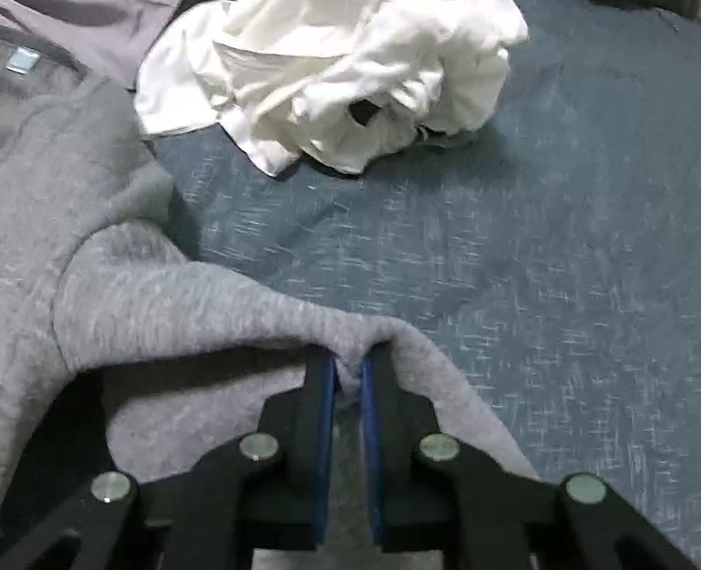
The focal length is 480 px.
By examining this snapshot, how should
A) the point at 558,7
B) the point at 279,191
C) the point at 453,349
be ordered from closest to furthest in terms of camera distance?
the point at 453,349 < the point at 279,191 < the point at 558,7

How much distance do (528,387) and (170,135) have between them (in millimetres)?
298

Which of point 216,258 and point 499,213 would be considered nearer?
point 216,258

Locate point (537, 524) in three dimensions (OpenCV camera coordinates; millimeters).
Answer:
(30, 39, 66)

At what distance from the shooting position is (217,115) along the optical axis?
0.34m

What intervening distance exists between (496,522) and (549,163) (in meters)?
0.37

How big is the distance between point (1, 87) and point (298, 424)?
37.7cm

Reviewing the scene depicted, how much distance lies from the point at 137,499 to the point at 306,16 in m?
0.28

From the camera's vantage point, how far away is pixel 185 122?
0.33 metres

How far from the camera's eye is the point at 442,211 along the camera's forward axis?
1.049 feet

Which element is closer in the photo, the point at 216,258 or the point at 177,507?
the point at 177,507

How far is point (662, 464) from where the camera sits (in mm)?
233

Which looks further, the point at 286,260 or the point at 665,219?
the point at 665,219

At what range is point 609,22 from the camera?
0.56 m

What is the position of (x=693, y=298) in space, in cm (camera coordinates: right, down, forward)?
(27.0, 1.9, 30.7)

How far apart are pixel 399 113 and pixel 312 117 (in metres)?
0.05

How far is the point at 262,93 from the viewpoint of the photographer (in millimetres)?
289

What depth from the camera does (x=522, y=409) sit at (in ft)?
0.82

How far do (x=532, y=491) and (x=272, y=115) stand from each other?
27.3cm

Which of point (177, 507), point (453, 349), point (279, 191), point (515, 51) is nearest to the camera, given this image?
point (177, 507)

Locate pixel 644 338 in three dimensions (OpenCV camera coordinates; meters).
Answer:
(0.201, 0.042, 0.284)

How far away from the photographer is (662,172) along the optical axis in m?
0.38

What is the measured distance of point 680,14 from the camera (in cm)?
59.6
